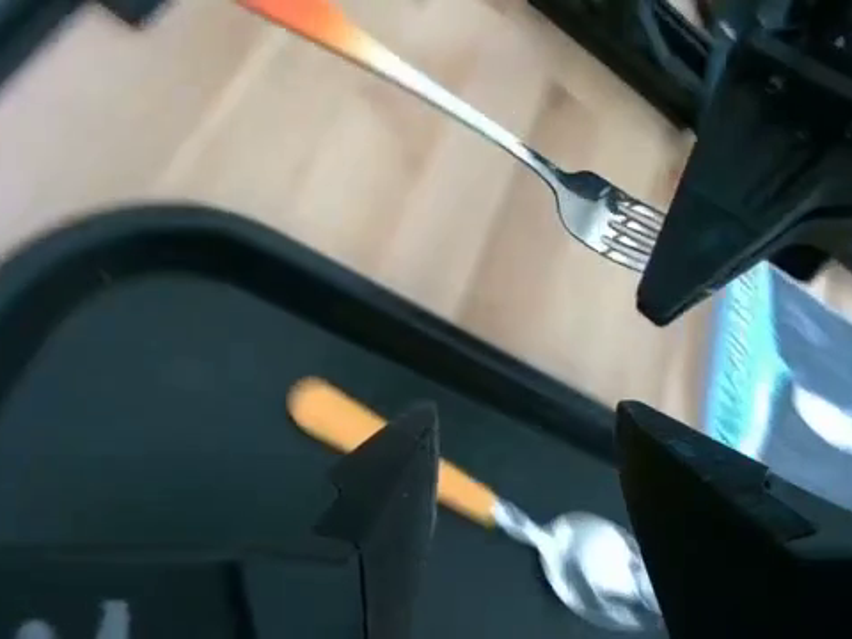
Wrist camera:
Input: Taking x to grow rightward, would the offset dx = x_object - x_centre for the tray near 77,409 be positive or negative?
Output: Negative.
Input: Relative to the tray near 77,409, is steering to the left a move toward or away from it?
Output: Toward.
